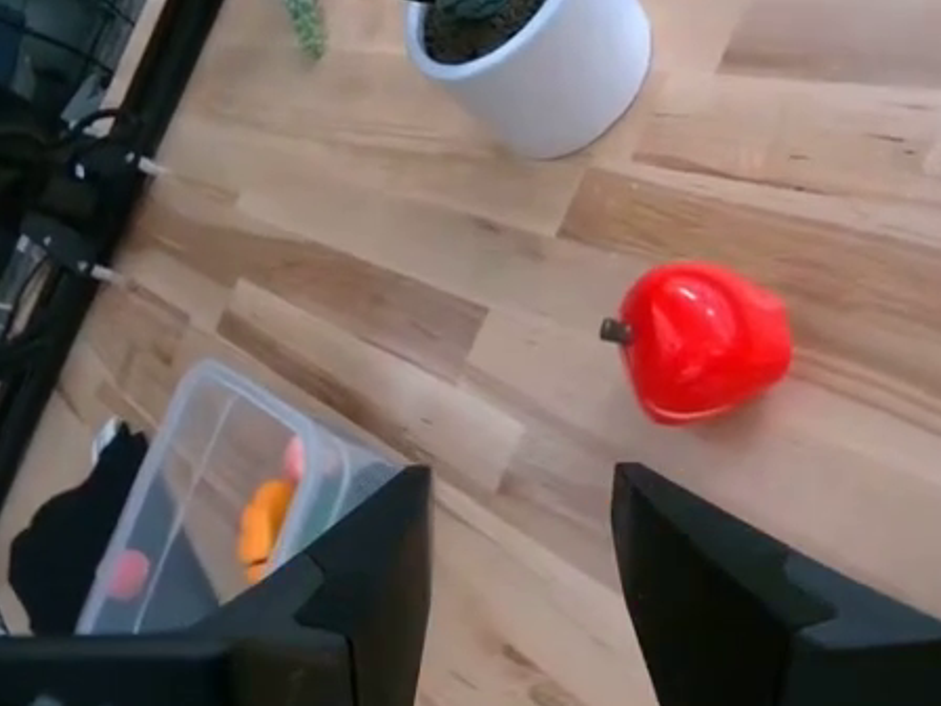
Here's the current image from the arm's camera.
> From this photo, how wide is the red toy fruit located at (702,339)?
~5.8 centimeters.
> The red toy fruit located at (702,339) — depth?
~22.8 centimeters.
